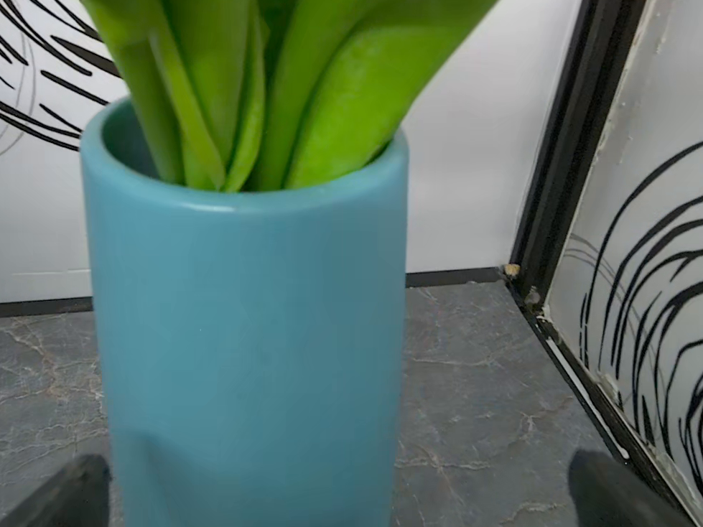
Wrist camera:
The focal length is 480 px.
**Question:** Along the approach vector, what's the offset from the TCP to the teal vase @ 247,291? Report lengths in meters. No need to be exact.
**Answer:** ~0.01 meters.

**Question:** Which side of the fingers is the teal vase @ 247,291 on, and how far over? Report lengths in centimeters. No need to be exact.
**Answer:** 2 centimeters left.

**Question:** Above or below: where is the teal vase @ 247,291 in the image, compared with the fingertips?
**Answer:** Above.

